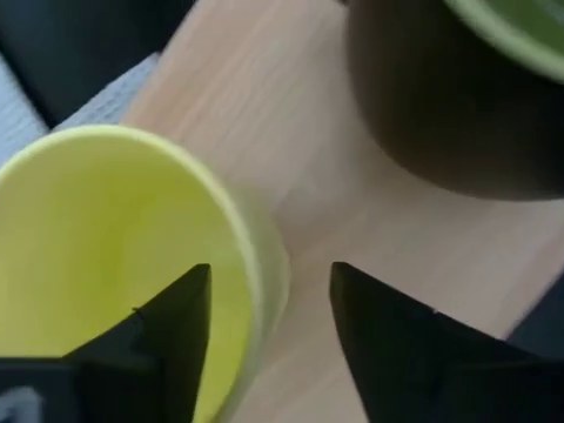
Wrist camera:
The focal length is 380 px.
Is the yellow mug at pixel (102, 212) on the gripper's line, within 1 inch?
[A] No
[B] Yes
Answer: A
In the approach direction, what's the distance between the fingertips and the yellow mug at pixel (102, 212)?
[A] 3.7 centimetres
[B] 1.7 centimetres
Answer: A
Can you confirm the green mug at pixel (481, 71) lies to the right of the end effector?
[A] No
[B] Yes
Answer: B
